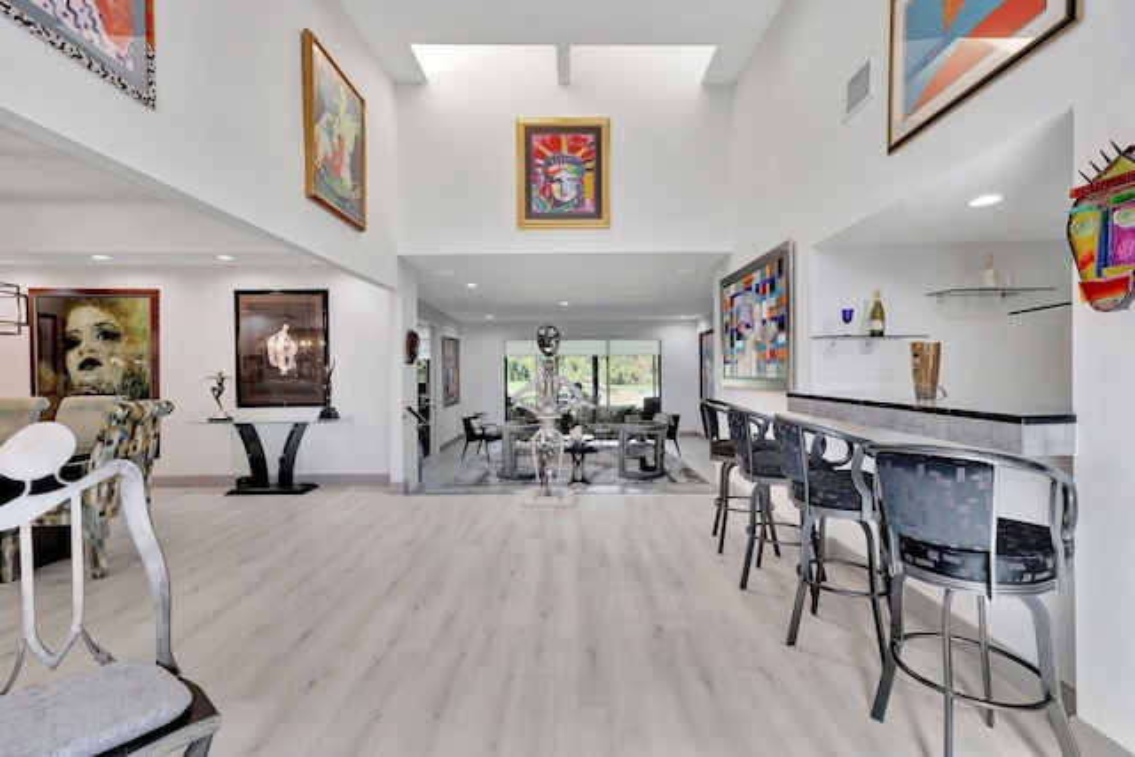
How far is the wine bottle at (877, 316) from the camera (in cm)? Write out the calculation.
Edges: (876, 290), (876, 337)
Real span ≈ 30.5 cm
Span in pixels = 337 − 290 = 47 px
Focal length ≈ 490 px
Depth = focal length × real span ÷ span in pixels = 490 × 30.5 ÷ 47 = 318.0 cm
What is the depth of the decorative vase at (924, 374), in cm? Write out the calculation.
Edges: (925, 340), (925, 401)
Real span ≈ 29.6 cm
Span in pixels = 401 − 340 = 61 px
Depth = focal length × real span ÷ span in pixels = 490 × 29.6 ÷ 61 = 237.8 cm
